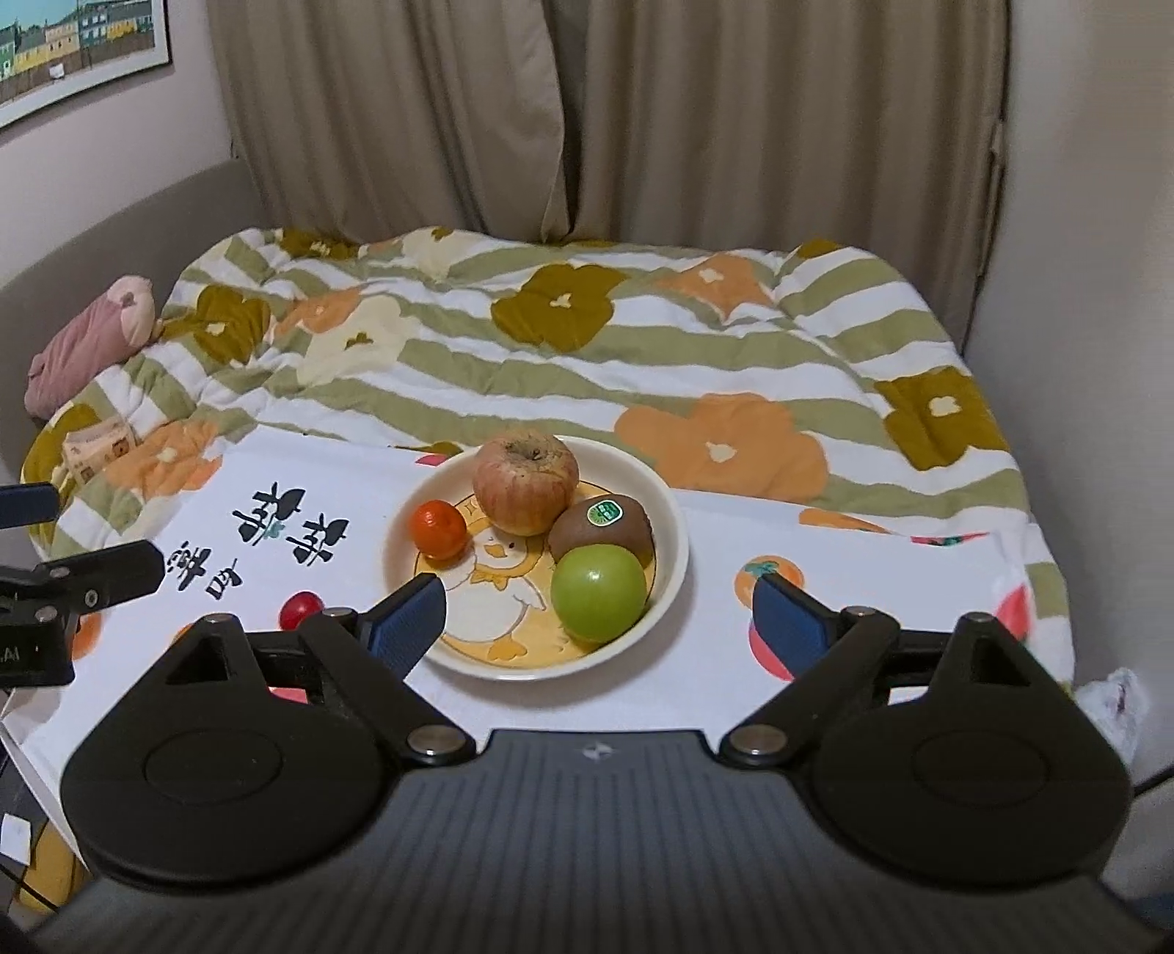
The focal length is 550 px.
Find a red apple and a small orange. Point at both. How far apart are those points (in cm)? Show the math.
Red apple: pixel (523, 481), depth ≈ 33.3 cm
Small orange: pixel (439, 529), depth ≈ 34.4 cm
Difference across the image ≈ 6.5 cm
Depth difference = 34.4 - 33.3 = 1.1 cm
Straight-line distance = sqrt(difference across the image^2 + depth difference^2) = sqrt(6.5^2 + 1.1^2) = 6.6 cm
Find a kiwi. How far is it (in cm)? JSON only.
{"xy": [602, 528], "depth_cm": 32.8}
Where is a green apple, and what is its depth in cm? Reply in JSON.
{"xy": [599, 593], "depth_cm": 28.7}
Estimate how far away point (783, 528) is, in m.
0.378
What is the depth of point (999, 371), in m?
0.981
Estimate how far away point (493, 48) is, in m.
0.946
